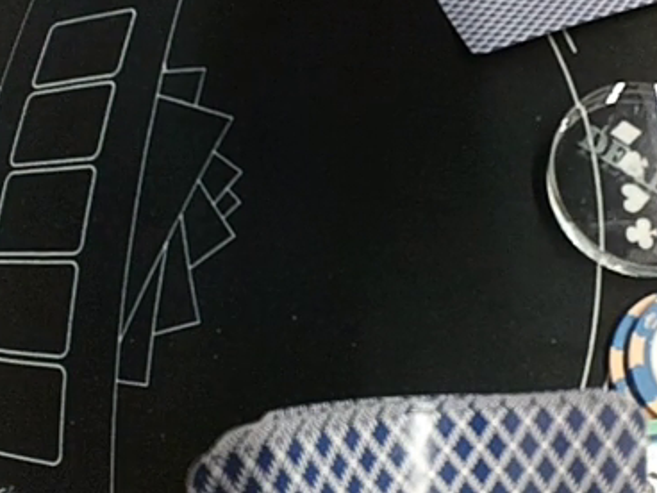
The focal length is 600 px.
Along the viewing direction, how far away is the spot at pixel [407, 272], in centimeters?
17.1cm
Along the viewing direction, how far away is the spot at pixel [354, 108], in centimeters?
19.1cm
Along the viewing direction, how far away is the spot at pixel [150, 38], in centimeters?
22.2cm
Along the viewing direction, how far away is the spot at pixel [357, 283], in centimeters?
17.3cm
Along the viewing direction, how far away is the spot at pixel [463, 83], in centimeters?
18.5cm
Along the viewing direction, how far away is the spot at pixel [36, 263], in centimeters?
20.2cm
